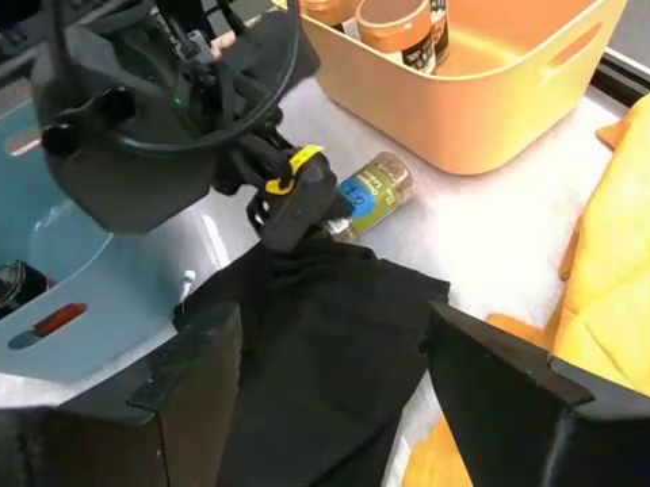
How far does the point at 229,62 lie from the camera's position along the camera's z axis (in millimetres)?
255

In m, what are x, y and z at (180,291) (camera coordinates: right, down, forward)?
(-0.132, 0.044, 0.392)

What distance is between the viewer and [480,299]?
322 millimetres

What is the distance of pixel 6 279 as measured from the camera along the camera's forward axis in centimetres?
30.9

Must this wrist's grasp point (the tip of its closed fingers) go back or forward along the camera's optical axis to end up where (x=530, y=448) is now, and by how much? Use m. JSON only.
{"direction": "back", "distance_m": 0.042}

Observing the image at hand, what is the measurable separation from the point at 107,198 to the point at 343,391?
18.7 cm

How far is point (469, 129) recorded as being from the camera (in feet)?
1.048

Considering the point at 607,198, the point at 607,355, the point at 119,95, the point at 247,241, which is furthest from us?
the point at 247,241

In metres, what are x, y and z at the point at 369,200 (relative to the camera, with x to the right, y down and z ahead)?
(0.034, -0.033, 0.345)

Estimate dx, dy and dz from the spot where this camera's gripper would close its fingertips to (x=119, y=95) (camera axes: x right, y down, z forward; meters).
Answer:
(-0.079, -0.073, 0.047)

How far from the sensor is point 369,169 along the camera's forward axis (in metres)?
0.355

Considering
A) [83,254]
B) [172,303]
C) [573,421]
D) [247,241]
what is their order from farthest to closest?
[83,254], [247,241], [172,303], [573,421]

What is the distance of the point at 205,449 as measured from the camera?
0.075 meters

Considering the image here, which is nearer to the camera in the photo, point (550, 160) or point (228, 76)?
point (228, 76)

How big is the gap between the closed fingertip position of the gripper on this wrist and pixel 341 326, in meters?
0.191

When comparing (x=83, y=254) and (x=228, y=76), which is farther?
(x=83, y=254)

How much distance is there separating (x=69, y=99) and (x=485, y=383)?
0.522ft

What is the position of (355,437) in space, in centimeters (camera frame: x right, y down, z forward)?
(1.8, 12.0, 27.2)

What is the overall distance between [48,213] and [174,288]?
0.248 m

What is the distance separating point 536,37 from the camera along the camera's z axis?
1.334ft

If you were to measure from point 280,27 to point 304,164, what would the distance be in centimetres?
9.0

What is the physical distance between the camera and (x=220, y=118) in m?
0.248

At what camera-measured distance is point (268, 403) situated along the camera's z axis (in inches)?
11.31

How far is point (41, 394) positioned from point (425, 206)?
0.380m

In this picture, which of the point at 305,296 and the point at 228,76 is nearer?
the point at 228,76

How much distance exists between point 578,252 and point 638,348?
0.066 meters

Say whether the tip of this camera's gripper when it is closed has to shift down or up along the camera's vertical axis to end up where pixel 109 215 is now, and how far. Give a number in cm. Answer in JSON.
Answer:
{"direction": "up", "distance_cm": 3.0}
